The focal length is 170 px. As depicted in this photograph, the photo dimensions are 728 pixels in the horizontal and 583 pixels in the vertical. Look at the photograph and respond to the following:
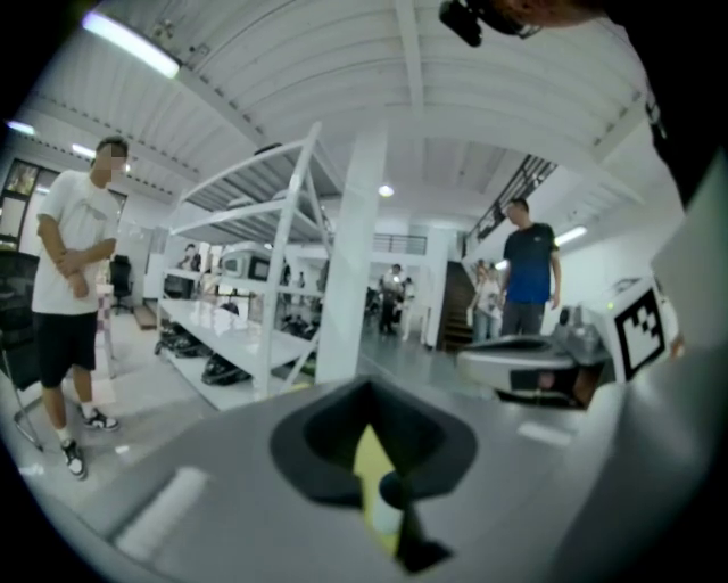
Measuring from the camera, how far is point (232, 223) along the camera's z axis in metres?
1.030

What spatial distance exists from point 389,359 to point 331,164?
2166 mm

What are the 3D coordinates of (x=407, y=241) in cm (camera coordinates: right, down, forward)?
(172.6, -198.6, 663.5)

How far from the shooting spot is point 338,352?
108.9 cm

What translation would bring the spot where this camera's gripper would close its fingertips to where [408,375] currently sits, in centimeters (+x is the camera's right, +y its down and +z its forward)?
(46.5, 85.1, 159.3)

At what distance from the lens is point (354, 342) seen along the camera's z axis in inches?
46.39

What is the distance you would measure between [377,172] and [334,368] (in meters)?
1.475

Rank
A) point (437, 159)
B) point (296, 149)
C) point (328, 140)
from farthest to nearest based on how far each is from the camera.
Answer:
point (437, 159) → point (328, 140) → point (296, 149)

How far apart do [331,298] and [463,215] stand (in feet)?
22.399

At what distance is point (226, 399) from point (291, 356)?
0.662m

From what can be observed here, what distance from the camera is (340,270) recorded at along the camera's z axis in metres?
1.108

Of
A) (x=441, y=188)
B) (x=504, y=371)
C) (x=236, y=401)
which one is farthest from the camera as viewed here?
(x=441, y=188)

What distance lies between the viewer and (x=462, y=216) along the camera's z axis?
5.835 metres

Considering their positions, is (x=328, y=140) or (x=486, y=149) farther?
(x=486, y=149)

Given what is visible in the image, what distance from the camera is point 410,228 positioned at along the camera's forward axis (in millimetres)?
6520

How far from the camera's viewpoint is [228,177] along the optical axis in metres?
1.026

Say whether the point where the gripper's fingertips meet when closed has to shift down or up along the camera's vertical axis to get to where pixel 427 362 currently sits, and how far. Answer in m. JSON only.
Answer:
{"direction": "down", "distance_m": 0.902}

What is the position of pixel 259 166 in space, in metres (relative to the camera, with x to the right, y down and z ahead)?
(-0.757, -0.899, 0.960)

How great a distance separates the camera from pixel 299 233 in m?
1.223

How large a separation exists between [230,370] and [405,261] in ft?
20.373

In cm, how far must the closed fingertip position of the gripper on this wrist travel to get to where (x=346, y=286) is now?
100.0

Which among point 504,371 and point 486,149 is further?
point 486,149

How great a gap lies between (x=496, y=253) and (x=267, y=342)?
17.298 feet

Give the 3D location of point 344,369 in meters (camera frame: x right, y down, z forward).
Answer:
(-0.140, 0.527, 1.087)

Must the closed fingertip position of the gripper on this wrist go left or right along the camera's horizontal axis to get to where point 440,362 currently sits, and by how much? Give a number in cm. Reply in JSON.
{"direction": "right", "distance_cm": 104.3}

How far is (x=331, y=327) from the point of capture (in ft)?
3.608

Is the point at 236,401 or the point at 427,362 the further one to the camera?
the point at 427,362
